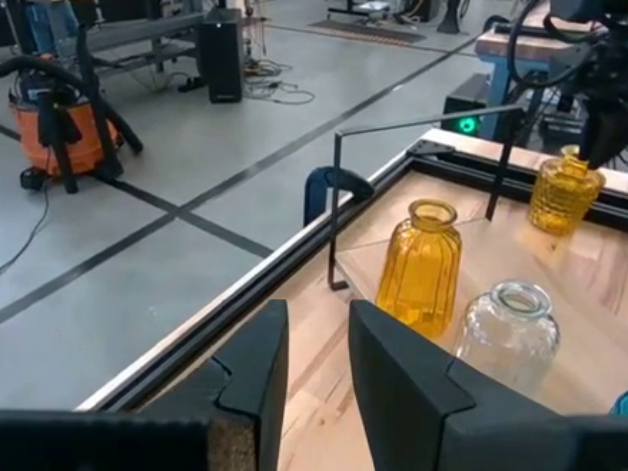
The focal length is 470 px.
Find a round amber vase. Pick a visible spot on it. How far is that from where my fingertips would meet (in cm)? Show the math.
Where the fingertips would meet: at (324, 321), depth: about 11.0 cm
Round amber vase: at (567, 188), depth: about 55.0 cm
Forward = object depth - fingertip depth = 55.0 - 11.0 = 44.0 cm
Right of the fingertips: about 33.1 cm
Down from the fingertips: about -8.1 cm
Distance = sqrt(forward^2 + right^2 + down^2) = sqrt(44.0^2 + 33.1^2 + (-8.1)^2) = 55.7 cm
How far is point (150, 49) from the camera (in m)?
4.02
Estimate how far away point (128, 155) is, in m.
2.80
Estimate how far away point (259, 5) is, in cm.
607.3
